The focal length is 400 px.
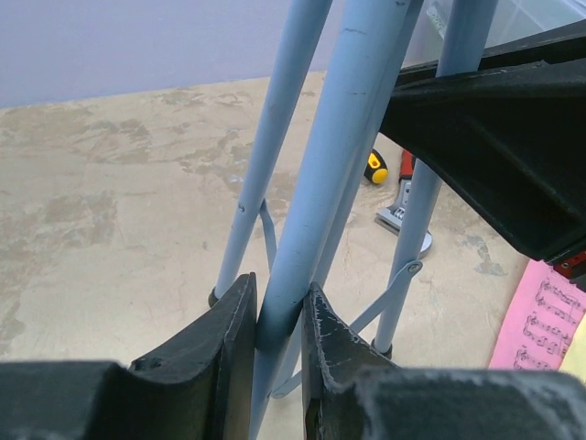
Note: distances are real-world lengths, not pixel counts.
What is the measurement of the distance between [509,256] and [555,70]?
37.0 centimetres

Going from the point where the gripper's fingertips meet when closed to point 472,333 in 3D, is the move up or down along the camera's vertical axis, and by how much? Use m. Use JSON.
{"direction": "down", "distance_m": 0.080}

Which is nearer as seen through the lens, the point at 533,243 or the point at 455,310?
the point at 533,243

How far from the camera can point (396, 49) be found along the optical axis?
92 millimetres

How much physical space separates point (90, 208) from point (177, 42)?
295 millimetres

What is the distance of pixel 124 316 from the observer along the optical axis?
0.350 m

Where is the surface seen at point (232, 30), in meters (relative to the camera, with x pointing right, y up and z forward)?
(-0.093, 0.287, 0.601)

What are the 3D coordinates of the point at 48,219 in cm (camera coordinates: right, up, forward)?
(-25.9, 0.0, 42.1)

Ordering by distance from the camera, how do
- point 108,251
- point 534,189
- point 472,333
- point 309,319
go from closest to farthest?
point 309,319
point 534,189
point 472,333
point 108,251

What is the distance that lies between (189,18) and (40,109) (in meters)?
0.247

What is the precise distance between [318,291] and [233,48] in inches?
23.10

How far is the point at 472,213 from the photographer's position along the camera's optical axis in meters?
0.471

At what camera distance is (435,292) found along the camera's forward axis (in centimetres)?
38.9

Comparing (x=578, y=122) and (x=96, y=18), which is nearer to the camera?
(x=578, y=122)

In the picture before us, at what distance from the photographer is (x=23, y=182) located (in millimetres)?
456

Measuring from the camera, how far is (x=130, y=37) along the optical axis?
55.9 centimetres

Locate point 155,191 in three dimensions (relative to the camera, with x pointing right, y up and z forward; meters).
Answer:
(-0.160, 0.033, 0.461)

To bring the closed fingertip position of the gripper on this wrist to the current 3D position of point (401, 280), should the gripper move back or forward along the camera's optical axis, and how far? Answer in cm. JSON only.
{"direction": "forward", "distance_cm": 5.1}

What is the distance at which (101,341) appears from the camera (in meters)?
0.333

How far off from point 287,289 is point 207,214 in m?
0.338

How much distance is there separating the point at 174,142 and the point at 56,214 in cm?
17.0

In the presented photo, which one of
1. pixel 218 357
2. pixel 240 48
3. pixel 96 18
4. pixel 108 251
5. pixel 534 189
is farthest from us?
pixel 240 48

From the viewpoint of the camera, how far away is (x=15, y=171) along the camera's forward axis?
46.8cm

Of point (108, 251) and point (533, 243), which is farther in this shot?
point (108, 251)

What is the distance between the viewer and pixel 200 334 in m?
0.091

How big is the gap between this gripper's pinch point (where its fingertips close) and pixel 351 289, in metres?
0.250

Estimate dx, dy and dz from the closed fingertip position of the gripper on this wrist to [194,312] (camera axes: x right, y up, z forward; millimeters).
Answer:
(-84, -58, 209)
